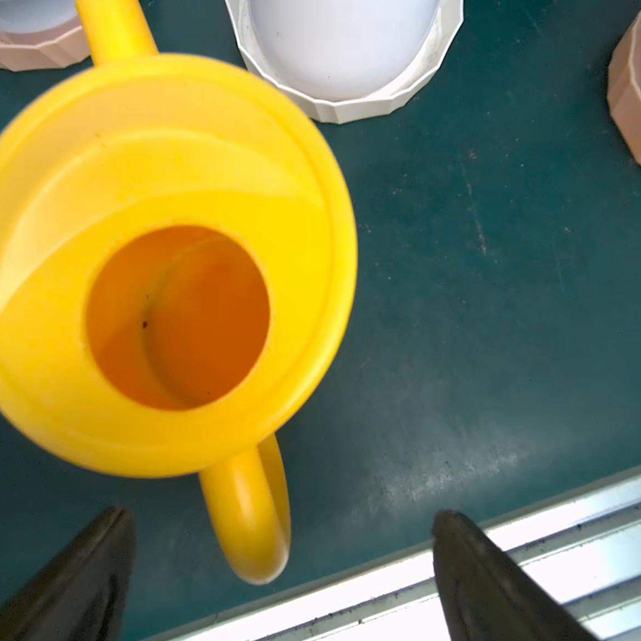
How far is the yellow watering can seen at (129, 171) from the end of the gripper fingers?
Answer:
The gap is 9 cm.
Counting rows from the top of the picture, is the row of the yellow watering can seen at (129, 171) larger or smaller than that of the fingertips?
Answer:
The row number is smaller for the yellow watering can seen at (129, 171).
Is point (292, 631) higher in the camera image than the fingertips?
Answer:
No.
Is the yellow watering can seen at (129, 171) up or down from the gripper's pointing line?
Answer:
It's up.
